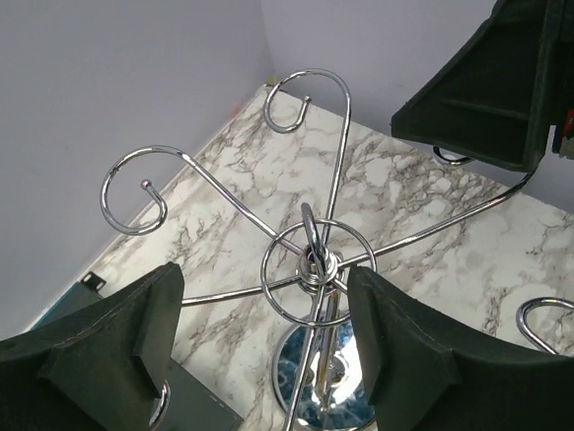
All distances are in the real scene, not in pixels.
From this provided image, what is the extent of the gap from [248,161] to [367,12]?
28.1cm

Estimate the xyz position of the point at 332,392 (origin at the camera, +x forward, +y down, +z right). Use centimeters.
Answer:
(44.0, 20.4, 5.3)

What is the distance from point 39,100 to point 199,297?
0.293 meters

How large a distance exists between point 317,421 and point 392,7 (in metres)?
0.522

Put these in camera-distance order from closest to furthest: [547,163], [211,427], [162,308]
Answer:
[162,308], [211,427], [547,163]

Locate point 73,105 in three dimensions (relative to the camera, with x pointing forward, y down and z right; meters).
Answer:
(0.458, -0.132, -0.255)

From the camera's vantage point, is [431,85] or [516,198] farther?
[516,198]

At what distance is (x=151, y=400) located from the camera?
0.378 ft

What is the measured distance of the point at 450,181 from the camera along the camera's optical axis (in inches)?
22.96

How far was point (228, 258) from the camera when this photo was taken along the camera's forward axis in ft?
1.833

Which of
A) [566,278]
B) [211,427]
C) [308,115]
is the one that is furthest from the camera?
[308,115]

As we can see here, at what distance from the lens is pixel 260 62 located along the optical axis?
71.2 centimetres

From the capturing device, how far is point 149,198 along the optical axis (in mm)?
629

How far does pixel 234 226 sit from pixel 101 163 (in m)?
0.205

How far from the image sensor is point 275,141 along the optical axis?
26.09 inches

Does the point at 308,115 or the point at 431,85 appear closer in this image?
the point at 431,85

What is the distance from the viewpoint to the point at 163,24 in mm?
508

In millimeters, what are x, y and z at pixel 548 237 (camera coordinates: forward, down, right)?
(522, 29, 354)

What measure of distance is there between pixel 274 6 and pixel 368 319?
0.630m

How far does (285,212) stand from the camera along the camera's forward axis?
58.8cm

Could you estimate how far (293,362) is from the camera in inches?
17.89

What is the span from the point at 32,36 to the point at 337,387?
49.9 cm
